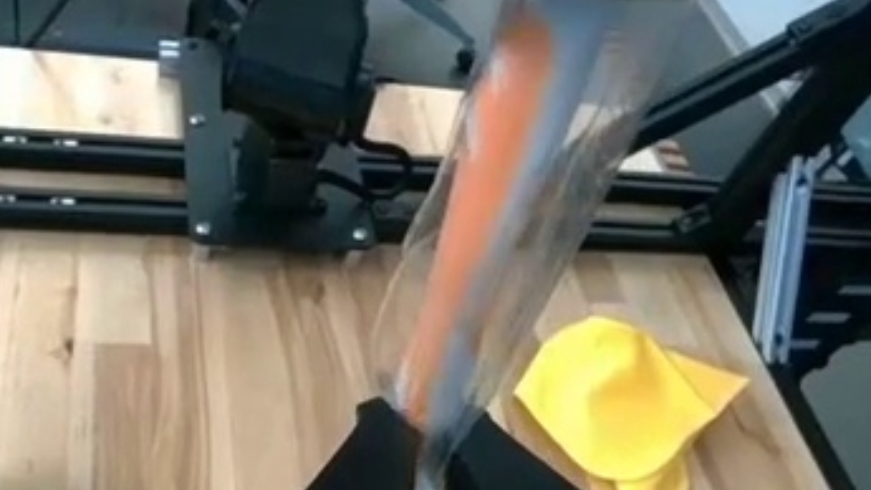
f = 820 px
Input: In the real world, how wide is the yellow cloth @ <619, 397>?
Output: 4.4 inches
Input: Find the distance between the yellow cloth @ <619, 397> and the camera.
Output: 20.6 inches
